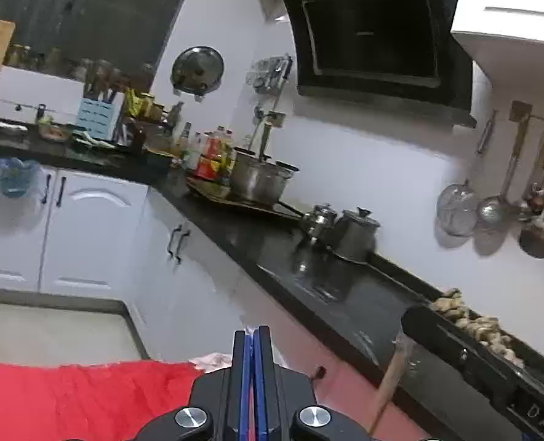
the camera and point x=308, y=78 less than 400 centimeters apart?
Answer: yep
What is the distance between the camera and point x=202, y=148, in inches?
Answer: ~76.9 inches
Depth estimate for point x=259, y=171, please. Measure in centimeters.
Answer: ~139.6 centimeters
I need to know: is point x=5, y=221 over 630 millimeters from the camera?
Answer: yep
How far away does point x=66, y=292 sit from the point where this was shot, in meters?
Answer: ~1.521 meters
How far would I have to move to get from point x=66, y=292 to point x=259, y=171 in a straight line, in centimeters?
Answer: ~102.4 centimeters
